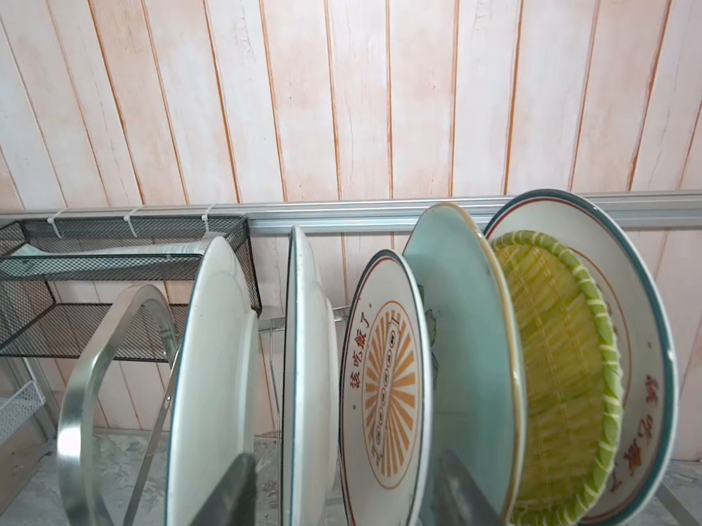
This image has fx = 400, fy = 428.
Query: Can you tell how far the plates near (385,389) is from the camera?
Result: roughly 27.8 centimeters
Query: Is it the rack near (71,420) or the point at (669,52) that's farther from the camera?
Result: the point at (669,52)
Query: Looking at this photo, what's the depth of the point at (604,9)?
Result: roughly 40.9 centimeters
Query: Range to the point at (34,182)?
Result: roughly 55.7 centimeters
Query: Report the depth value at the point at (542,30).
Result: roughly 42.3 centimeters
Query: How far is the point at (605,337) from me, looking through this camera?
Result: roughly 20.5 centimeters
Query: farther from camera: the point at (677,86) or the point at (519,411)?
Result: the point at (677,86)
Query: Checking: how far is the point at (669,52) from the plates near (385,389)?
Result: roughly 44.7 centimeters
